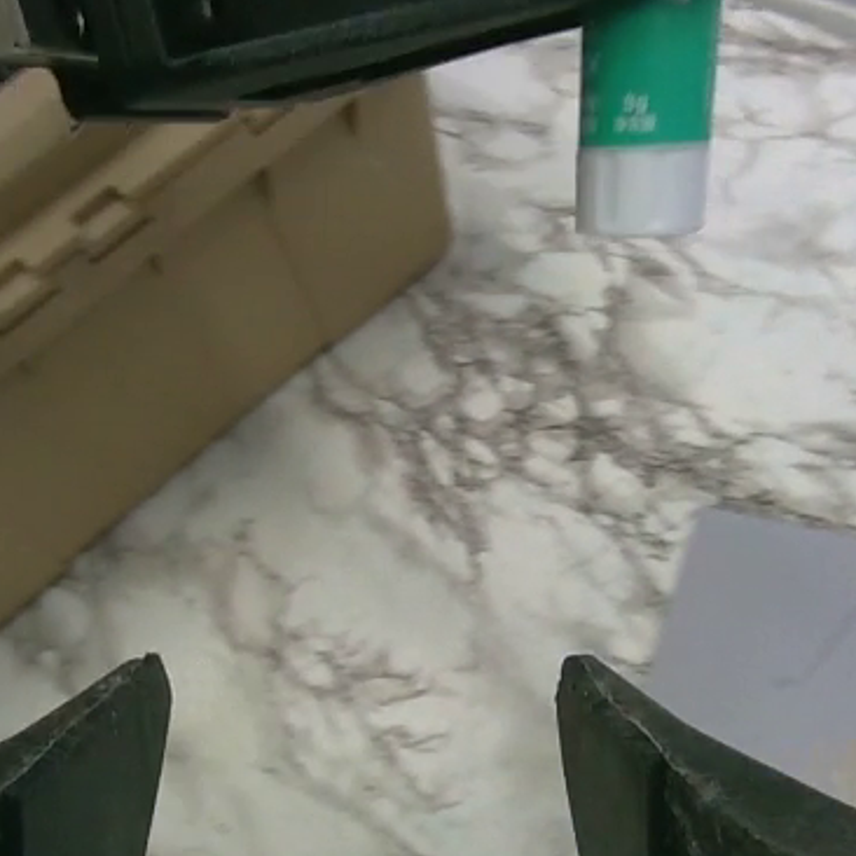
The green glue stick is located 10.1 cm from the end effector's fingertips.
The distance separating the small white cap from the fingertips is 8.5 cm.
